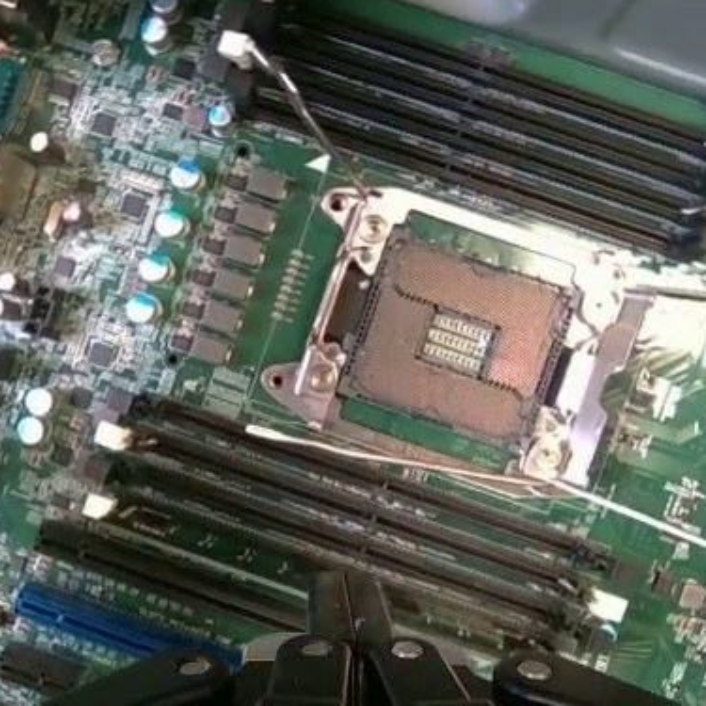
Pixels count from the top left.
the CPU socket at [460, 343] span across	58 mm.
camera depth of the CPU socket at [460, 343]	221 mm.
